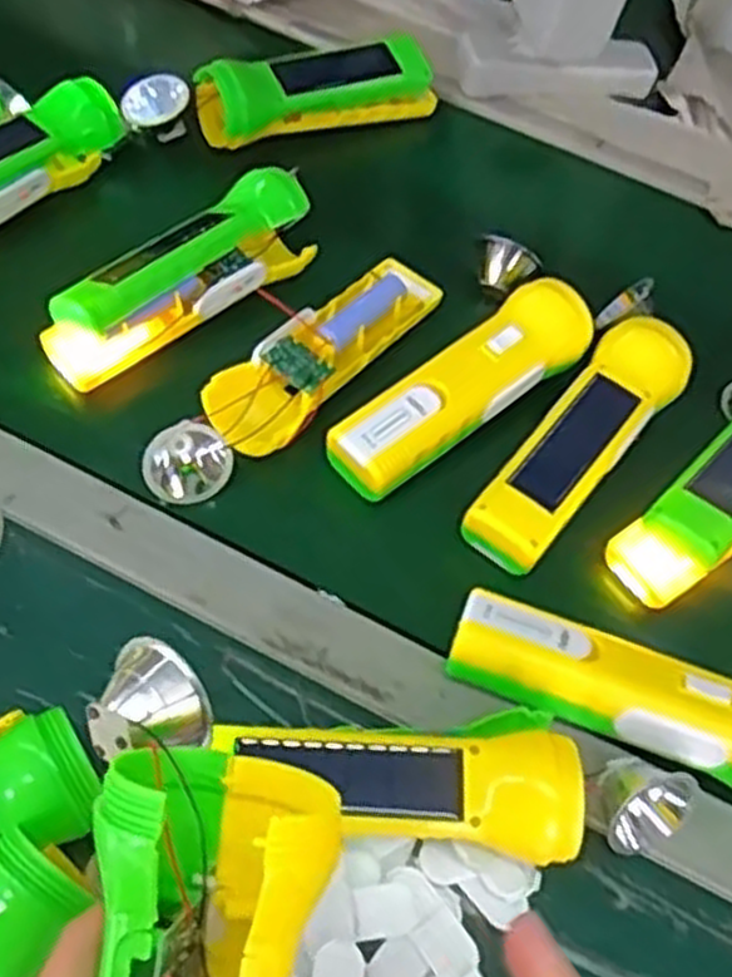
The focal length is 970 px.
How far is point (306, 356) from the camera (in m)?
0.526
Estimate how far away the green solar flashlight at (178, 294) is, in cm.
55.8
